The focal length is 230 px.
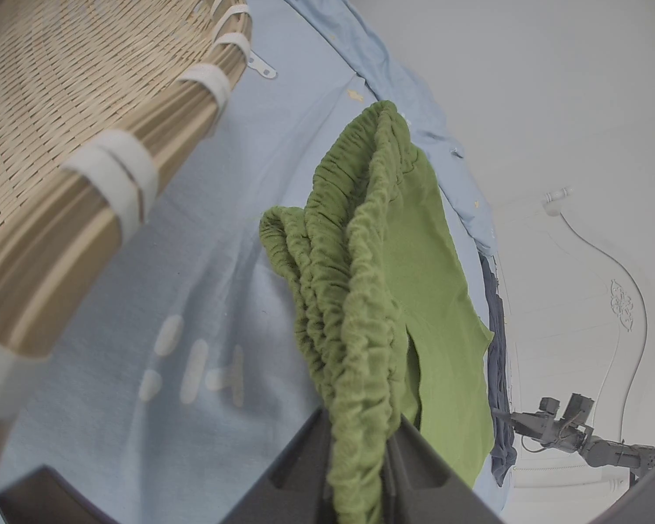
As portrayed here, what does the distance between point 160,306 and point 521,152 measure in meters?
1.994

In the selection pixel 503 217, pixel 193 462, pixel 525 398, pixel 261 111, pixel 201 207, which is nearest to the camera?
pixel 193 462

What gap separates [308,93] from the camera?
0.710 feet

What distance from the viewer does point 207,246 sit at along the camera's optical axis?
0.104 meters

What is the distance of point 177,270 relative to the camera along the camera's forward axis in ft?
0.296

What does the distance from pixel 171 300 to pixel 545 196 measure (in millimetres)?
1586

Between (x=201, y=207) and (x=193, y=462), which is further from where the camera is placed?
(x=201, y=207)

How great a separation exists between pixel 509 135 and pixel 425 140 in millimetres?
1334

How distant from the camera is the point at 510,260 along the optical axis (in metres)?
0.942

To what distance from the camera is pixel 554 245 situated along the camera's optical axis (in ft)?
2.574

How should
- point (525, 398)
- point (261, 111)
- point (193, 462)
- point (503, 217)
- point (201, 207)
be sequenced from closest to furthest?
1. point (193, 462)
2. point (201, 207)
3. point (261, 111)
4. point (525, 398)
5. point (503, 217)

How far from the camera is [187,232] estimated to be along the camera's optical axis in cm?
9.9

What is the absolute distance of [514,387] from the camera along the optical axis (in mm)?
648

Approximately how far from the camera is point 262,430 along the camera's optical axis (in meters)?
0.091

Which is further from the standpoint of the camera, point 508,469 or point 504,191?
point 504,191

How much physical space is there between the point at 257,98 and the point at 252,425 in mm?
220

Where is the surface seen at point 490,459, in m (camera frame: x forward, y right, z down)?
(0.315, 0.359, 0.446)

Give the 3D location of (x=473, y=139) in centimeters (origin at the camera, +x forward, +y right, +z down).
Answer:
(126.1, 96.0, -86.8)

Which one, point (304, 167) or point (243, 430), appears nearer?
point (243, 430)

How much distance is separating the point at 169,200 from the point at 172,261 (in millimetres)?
30

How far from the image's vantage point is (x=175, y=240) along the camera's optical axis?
3.69 inches

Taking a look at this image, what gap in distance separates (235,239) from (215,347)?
0.178 feet

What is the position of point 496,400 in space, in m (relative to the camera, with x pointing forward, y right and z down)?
(0.400, 0.411, 0.336)
